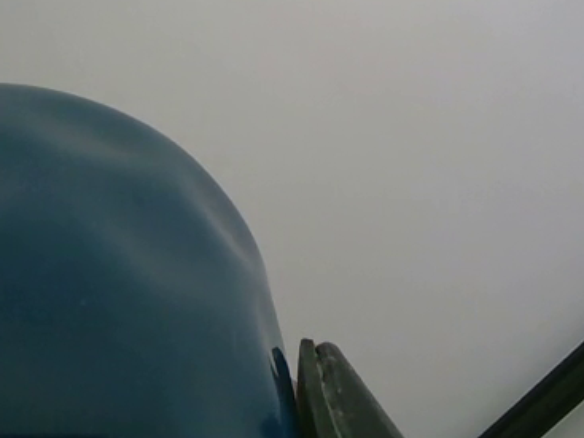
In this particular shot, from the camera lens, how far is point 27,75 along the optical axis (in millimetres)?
534

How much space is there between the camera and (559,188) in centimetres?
62.2

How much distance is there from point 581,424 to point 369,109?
0.400 meters

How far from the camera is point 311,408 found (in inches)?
2.89

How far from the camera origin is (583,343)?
696 mm

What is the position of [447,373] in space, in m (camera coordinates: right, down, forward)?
(0.168, 0.166, 0.704)

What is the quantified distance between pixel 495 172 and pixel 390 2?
19.6 centimetres

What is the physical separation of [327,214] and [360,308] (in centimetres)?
11.3

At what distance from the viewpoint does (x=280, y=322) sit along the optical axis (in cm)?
66.1

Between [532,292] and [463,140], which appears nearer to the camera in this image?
[463,140]

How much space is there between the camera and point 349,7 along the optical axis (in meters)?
0.533

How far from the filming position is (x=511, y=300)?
672 mm

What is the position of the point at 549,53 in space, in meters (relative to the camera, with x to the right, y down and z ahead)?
(0.235, -0.151, 0.565)

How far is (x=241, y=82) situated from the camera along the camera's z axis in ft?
1.813

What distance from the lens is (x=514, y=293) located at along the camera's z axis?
2.193 feet

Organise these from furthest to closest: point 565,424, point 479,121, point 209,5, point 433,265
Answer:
point 565,424, point 433,265, point 479,121, point 209,5

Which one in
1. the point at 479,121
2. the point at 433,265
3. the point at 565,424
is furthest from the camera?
the point at 565,424

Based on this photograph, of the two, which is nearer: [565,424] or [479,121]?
[479,121]

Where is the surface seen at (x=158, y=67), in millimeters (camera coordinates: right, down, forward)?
(-120, -135, 541)

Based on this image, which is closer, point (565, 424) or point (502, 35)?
point (502, 35)

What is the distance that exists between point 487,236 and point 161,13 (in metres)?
0.384

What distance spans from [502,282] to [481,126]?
17.2cm

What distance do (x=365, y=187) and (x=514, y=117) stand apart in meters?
0.154
